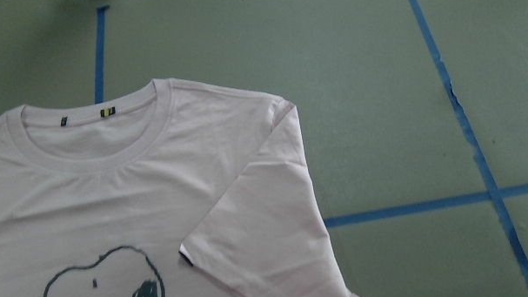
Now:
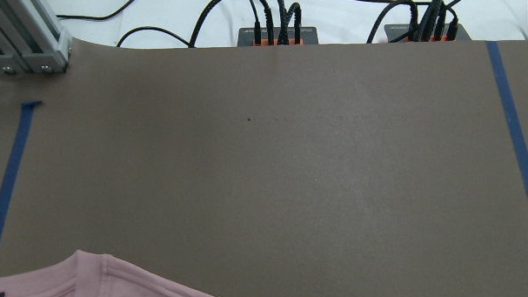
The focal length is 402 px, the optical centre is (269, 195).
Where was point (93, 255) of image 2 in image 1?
[163, 80]
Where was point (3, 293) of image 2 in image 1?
[113, 107]
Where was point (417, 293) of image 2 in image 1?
[357, 71]
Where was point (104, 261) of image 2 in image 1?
[171, 81]
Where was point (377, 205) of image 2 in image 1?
[329, 32]
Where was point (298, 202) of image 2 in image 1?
[281, 37]
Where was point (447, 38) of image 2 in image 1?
out of view
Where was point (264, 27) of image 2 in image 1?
out of view
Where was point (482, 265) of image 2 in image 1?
[393, 52]
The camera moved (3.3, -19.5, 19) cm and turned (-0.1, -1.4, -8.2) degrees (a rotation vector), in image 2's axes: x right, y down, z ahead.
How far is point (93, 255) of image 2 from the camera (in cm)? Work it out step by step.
In image 1: (163, 80)
Lens distortion: small
Corrected for the turn = (163, 80) rotated by (0.1, 1.4, 8.2) degrees = (191, 67)
Disparity in y = 67 − 255 = -188 px
Pixels from centre = 67 − 195 = -128 px
Depth = (focal length × move down − pixels from centre × move ahead) / disparity = (402 × (-19.5) − (-128) × 19) / (-188) = (-7839 − (-2432)) / (-188) = -5407 / (-188) = 28.8 cm
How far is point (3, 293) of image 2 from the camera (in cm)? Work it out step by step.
In image 1: (113, 107)
Lens distortion: small
Corrected for the turn = (113, 107) rotated by (0.1, 1.4, 8.2) degrees = (138, 87)
Disparity in y = 87 − 293 = -206 px
Pixels from centre = 87 − 195 = -108 px
Depth = (focal length × move down − pixels from centre × move ahead) / disparity = (402 × (-19.5) − (-108) × 19) / (-206) = (-7839 − (-2052)) / (-206) = -5787 / (-206) = 28.1 cm
